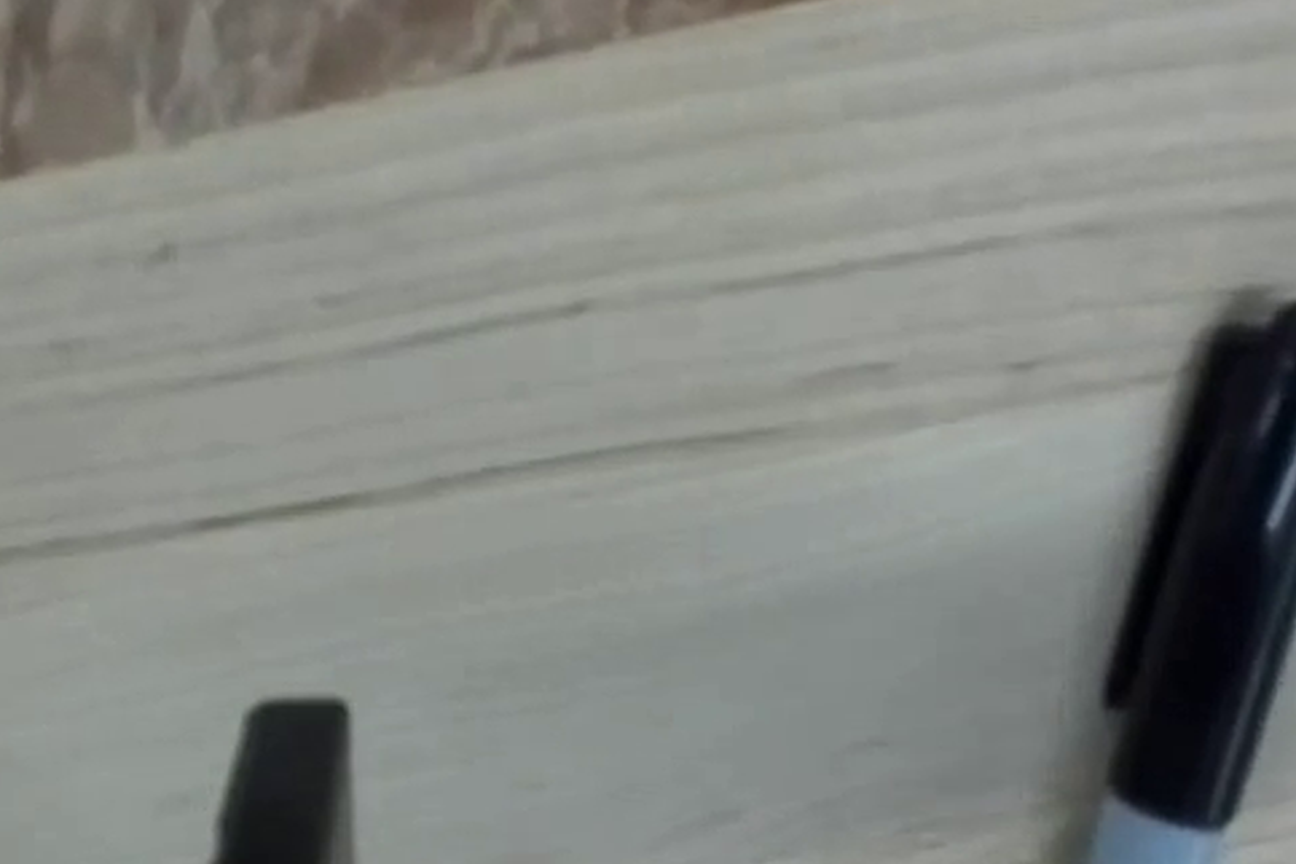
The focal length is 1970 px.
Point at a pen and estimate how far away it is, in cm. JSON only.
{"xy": [1227, 556], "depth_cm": 18.9}
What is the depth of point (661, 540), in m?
0.20
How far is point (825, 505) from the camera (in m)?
0.20
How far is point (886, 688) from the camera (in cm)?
20.4
